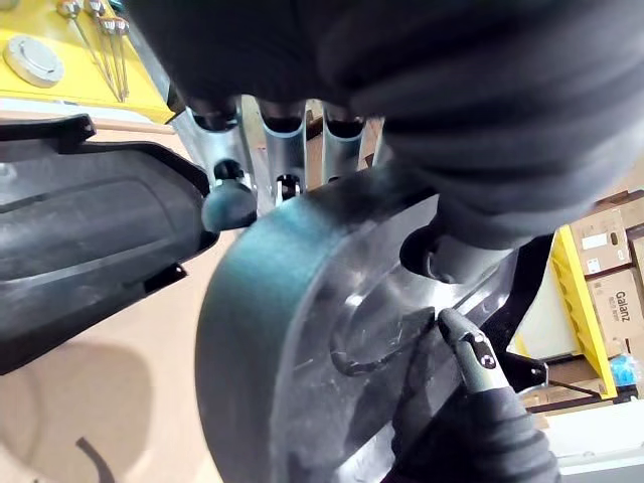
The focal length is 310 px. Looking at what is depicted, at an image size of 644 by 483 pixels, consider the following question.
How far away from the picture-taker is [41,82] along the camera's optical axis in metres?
0.588

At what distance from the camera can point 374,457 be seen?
19.2 centimetres

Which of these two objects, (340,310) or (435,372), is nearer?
(340,310)

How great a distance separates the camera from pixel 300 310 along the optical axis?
0.067m

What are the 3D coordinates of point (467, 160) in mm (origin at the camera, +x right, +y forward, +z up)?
(27, 61, 20)

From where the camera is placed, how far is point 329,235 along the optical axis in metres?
0.075

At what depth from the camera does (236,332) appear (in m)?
0.074

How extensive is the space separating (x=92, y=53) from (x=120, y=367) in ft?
2.694

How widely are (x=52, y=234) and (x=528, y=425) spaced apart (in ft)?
1.161

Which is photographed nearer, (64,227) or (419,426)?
(419,426)

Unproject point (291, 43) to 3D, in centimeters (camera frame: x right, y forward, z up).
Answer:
(-0.7, 6.1, 4.3)

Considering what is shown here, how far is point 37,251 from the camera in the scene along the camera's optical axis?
240 millimetres

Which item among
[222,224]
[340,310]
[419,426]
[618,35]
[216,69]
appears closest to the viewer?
[618,35]

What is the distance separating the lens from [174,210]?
13.38 inches

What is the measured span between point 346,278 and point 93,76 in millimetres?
876

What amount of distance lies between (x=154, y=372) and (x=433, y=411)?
227mm

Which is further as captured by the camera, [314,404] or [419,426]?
[419,426]

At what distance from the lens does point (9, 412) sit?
0.191m

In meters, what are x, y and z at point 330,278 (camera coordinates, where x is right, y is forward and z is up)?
(0.001, 0.146, -0.008)

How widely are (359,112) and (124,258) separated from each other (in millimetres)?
285

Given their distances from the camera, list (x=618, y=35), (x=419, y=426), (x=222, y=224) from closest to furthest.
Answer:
1. (x=618, y=35)
2. (x=222, y=224)
3. (x=419, y=426)

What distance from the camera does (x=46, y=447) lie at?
0.658 ft

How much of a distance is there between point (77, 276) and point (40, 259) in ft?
0.091
